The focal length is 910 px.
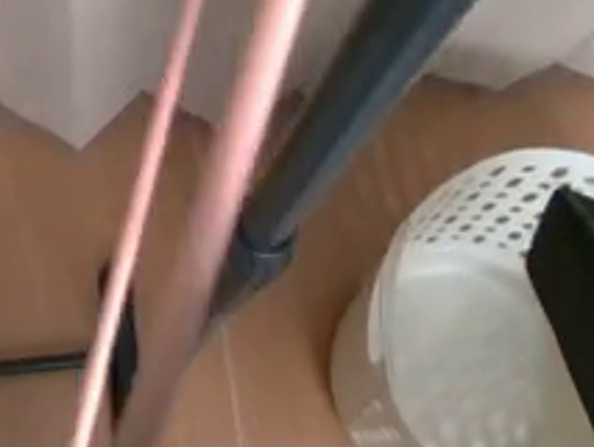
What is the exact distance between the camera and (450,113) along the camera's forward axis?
137.7 centimetres

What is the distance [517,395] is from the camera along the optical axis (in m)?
1.245

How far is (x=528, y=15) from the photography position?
3.833 ft

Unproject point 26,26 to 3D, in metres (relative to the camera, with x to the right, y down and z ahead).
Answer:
(-0.291, -0.212, 0.956)

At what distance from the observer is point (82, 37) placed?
942 mm

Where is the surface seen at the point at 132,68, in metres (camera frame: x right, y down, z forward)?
(-0.208, -0.193, 1.132)

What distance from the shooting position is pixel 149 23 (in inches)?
42.02

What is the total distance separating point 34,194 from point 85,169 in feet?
0.251

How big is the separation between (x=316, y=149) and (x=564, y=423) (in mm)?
1039

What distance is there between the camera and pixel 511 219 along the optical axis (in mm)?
1164

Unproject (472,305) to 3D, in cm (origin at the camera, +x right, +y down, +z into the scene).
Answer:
(22.3, 11.0, 126.5)

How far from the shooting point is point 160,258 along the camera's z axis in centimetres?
120.1

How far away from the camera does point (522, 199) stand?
3.654 ft

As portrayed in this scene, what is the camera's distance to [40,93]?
3.619 ft
